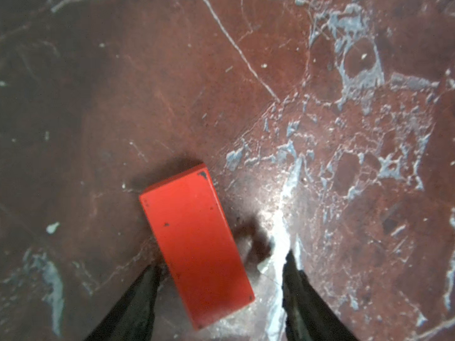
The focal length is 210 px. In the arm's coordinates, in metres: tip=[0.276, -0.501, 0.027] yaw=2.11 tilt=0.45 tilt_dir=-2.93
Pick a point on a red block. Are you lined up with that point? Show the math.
Red block: at (196, 246)
Where the gripper would land: (219, 271)
Offset right in the image ≈ -0.010 m
Offset up in the image ≈ 0.016 m
Image right, in the arm's axes = (cos(yaw), sin(yaw)) = (cos(2.11), sin(2.11)) = (-0.513, 0.858)
Image up, in the arm's axes = (-sin(yaw), cos(yaw)) = (-0.858, -0.513)
Move = offset right × image right + offset up × image up = -0.010 × (-0.513, 0.858) + 0.016 × (-0.858, -0.513) = (-0.009, -0.017) m
New position = tip + move = (0.276, -0.501) + (-0.009, -0.017) = (0.267, -0.518) m
Distance to move = √((-0.009)² + (-0.017)²) = 0.019 m
Lined up (within 0.02 m)? 0.019 < 0.02, so yes
